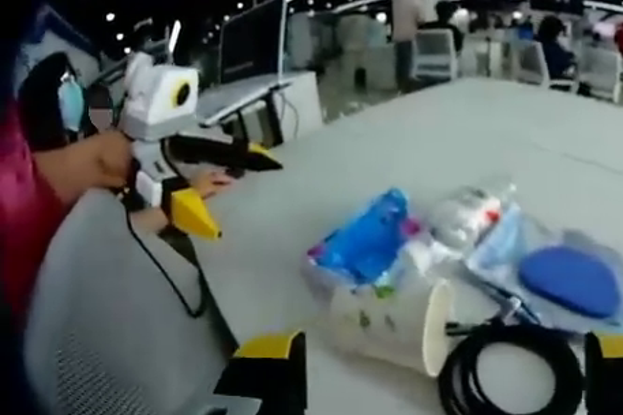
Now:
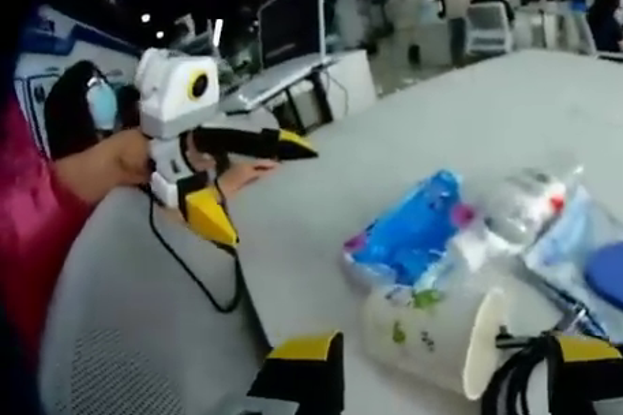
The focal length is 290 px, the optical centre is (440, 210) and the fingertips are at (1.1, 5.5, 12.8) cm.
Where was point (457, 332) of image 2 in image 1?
[415, 314]
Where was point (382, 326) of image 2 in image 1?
[348, 314]
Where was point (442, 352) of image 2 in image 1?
[404, 334]
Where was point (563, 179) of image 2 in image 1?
[499, 196]
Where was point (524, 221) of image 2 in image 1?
[464, 231]
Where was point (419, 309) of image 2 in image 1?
[381, 298]
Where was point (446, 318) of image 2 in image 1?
[406, 305]
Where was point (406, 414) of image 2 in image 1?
[372, 397]
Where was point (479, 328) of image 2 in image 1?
[431, 316]
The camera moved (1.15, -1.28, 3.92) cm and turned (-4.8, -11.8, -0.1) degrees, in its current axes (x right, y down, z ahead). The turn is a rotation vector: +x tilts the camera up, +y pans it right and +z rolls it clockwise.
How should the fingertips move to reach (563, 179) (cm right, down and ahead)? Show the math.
In image 1: (499, 196)
Lens distortion: too large to triangulate
Estimated depth ≈ 25.8 cm
Right of the camera ≈ 11.7 cm
Down from the camera ≈ -2.9 cm
Offset = (right, down, depth) - fingertips = (11.7, -2.9, 25.8) - (1.1, 5.5, 12.8) = (10.6, -8.4, 13.0) cm
Between the fingers? no
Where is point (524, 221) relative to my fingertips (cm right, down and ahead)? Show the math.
In image 1: (464, 231)
Lens distortion: too large to triangulate
Estimated depth ≈ 23.6 cm
Right of the camera ≈ 7.0 cm
Down from the camera ≈ 1.0 cm
Offset = (right, down, depth) - fingertips = (7.0, 1.0, 23.6) - (1.1, 5.5, 12.8) = (5.9, -4.5, 10.8) cm
Between the fingers? no
